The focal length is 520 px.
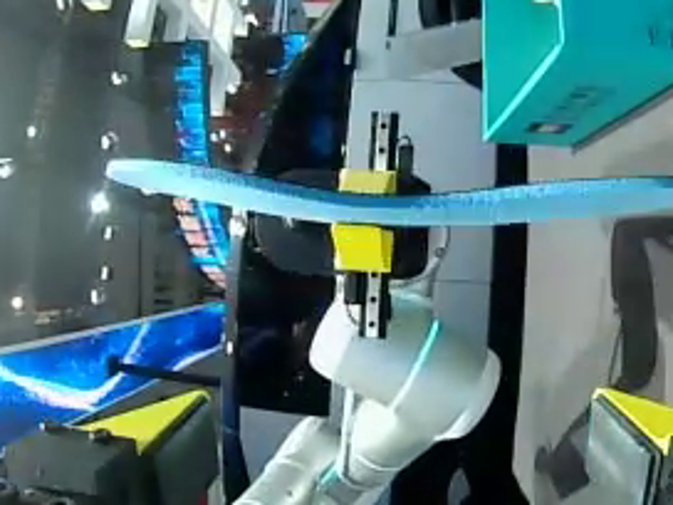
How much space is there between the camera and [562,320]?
0.77 metres

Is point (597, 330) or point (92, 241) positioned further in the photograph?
point (92, 241)

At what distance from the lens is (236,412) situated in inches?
111.63

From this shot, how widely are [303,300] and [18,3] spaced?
5140mm

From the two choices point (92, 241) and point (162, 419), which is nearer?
point (162, 419)

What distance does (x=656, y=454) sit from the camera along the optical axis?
0.08 m

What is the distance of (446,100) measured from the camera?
8.752 ft

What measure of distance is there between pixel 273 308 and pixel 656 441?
2794 millimetres

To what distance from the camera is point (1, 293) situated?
524.8 cm

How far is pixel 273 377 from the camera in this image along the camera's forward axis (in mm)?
2825

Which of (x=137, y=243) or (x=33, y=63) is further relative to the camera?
(x=137, y=243)

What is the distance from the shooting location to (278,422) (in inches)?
110.22

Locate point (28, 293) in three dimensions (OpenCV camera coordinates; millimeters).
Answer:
(-3804, 554, 5659)

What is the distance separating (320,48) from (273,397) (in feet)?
6.36

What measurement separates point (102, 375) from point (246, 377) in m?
4.94

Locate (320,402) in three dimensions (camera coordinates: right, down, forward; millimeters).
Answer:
(-100, 817, 2797)

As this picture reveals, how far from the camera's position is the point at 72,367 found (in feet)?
20.31
